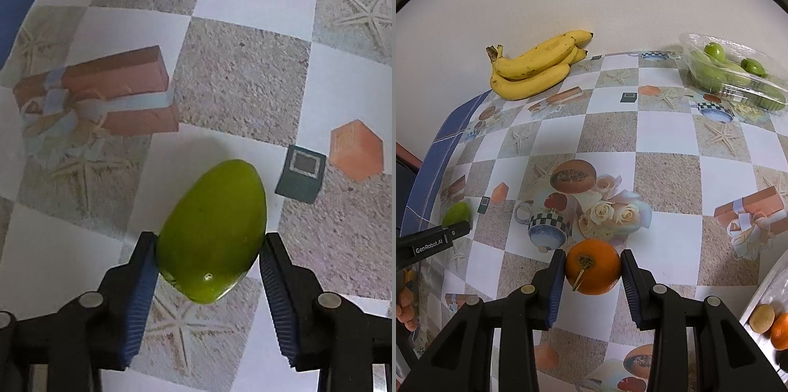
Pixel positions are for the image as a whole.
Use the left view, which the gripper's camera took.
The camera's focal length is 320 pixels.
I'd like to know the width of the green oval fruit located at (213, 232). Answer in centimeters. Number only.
3.5
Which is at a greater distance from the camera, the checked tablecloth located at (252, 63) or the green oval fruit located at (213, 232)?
checked tablecloth
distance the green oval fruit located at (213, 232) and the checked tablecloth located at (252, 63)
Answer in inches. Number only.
3.7
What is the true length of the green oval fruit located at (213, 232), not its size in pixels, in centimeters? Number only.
5.2
